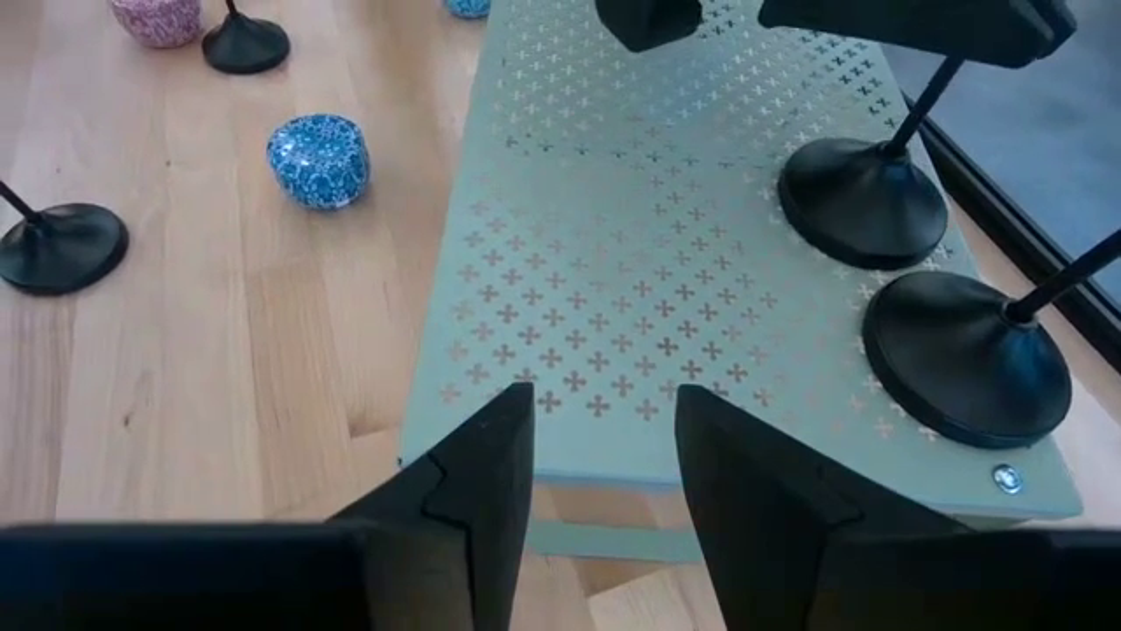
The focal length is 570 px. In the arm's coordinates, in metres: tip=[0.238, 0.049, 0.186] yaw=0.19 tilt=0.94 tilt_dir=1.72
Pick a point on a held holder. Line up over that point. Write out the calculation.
Held holder: at (862, 200)
Going straight down, the gripper lands at: (558, 574)
Error right in the picture ~ 0.110 m
Error up in the picture ~ 0.112 m
Picture right, in the arm's axes = (cos(yaw), sin(yaw)) = (cos(0.19), sin(0.19)) = (0.982, 0.189)
Picture up, in the arm's axes = (-sin(yaw), cos(yaw)) = (-0.189, 0.982)
Move = error right * picture right + error up * picture up = 0.110 * (0.982, 0.189) + 0.112 * (-0.189, 0.982) = (0.087, 0.131) m
New position = tip + move = (0.238, 0.049) + (0.087, 0.131) = (0.325, 0.180) m
Length of the move = sqrt(0.087**2 + 0.131**2) = 0.157 m
Lined up already (within 0.02 m)? 0.157 >= 0.02, so no
